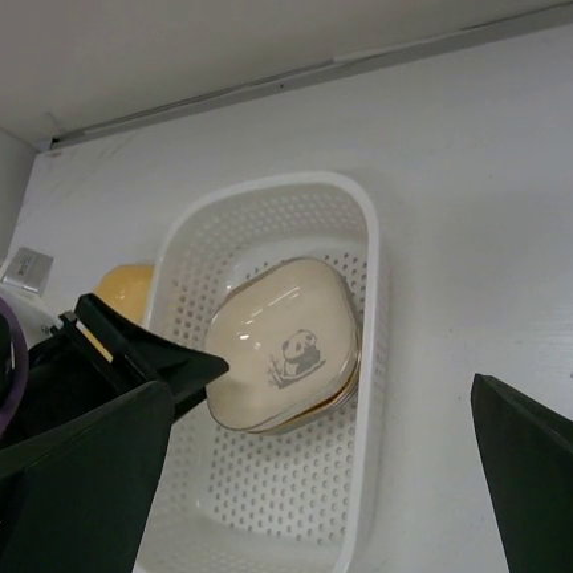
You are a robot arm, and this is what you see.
On which side, left or right, of the fingers is the white perforated plastic bin @ x=259, y=520?
left
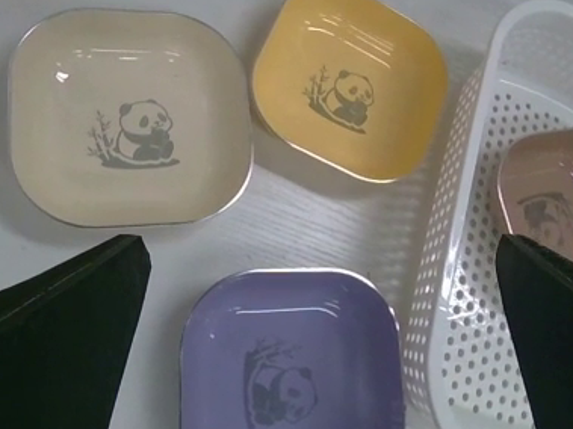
On which side, left or right, of the fingers is the yellow plate @ x=349, y=79?
right
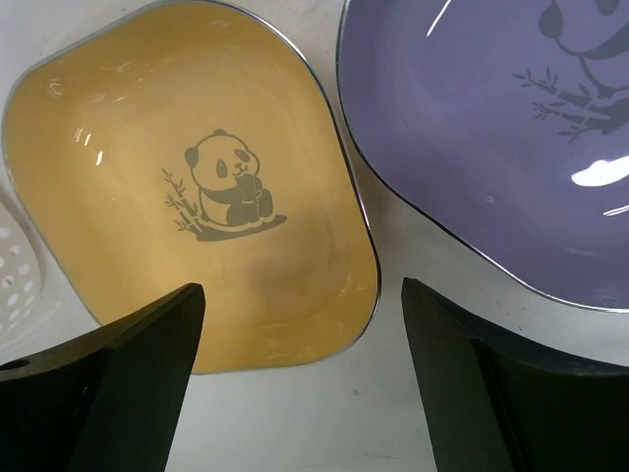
On which side, left or right, of the fingers is the glossy lavender panda plate @ x=486, y=107?
right
